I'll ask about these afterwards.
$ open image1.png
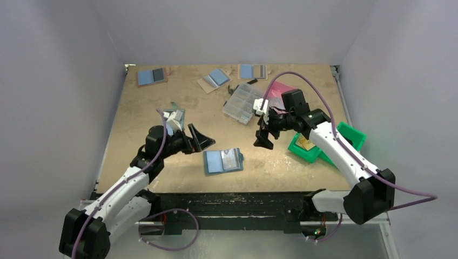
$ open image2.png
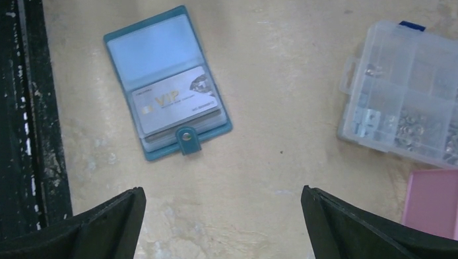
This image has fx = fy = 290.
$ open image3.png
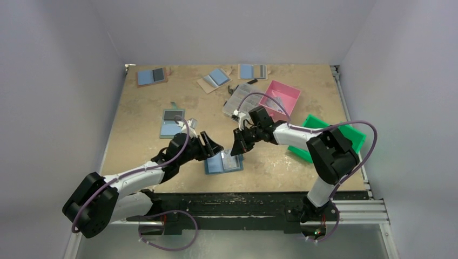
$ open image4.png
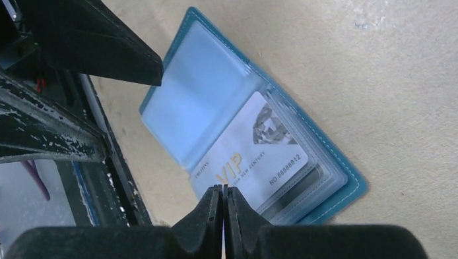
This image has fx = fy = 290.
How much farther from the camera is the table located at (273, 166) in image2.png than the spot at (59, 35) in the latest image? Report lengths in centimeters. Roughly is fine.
17 centimetres.
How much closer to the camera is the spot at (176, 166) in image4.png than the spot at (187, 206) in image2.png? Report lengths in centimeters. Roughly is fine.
7 centimetres.
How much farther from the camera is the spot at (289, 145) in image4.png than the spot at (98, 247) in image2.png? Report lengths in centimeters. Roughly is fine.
6 centimetres.
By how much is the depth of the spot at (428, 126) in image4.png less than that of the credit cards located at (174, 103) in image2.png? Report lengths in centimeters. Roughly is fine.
18 centimetres.
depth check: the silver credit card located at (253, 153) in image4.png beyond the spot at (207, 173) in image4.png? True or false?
False.
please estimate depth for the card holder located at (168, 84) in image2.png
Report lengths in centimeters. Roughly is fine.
32 centimetres.
